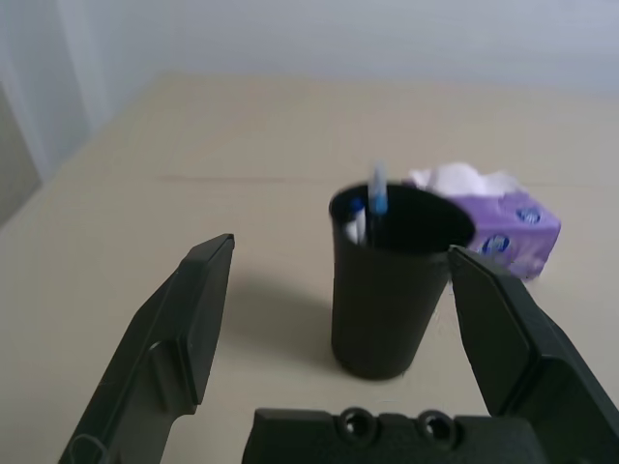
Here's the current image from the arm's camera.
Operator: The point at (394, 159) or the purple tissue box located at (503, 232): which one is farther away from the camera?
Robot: the point at (394, 159)
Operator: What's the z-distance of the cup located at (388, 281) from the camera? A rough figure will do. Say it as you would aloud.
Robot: nineteen centimetres
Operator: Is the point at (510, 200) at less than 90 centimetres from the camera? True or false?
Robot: true
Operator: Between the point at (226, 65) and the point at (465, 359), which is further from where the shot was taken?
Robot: the point at (226, 65)
